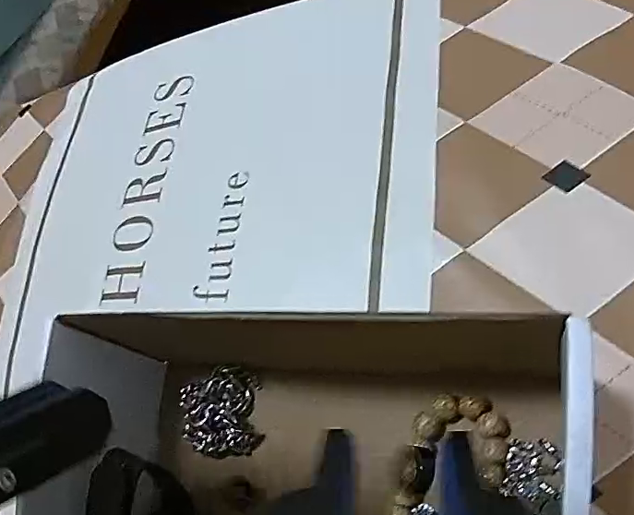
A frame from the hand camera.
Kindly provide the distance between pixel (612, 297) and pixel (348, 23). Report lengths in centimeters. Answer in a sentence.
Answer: The vector from pixel (612, 297) to pixel (348, 23) has a length of 19.6 cm.
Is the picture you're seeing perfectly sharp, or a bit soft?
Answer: It is a bit soft and grainy, though the large printed letters are still readable.
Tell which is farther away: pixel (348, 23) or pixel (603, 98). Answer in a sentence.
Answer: Comparing how far pixel (348, 23) and pixel (603, 98) are from the camera, the farther is pixel (348, 23).
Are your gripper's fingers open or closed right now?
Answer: They are open.
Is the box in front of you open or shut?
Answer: The box is open, with its contents visible inside.
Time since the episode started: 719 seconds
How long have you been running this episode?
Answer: 719 seconds
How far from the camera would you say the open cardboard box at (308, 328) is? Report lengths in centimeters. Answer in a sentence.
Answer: The distance between the lens and the open cardboard box at (308, 328) is 16.0 cm.
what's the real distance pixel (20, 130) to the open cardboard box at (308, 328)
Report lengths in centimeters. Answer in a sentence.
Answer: A string stretched from pixel (20, 130) to the open cardboard box at (308, 328) would measure 35.4 cm.
